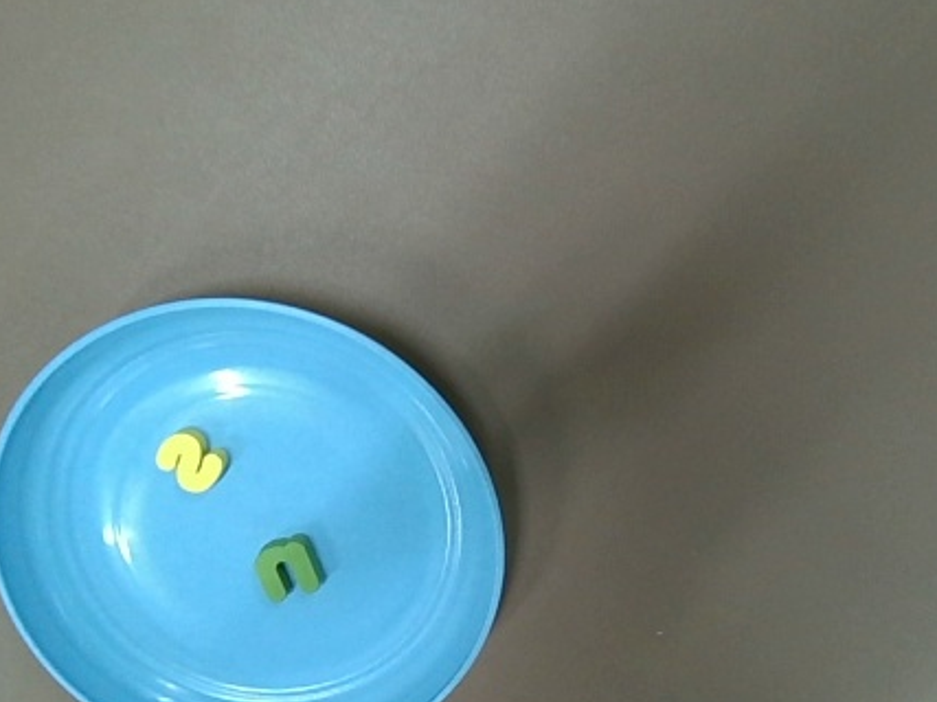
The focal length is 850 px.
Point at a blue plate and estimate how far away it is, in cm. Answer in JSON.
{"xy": [128, 578], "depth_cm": 34.9}
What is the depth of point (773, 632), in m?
0.36
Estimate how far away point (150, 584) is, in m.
0.35
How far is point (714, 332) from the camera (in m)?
0.33
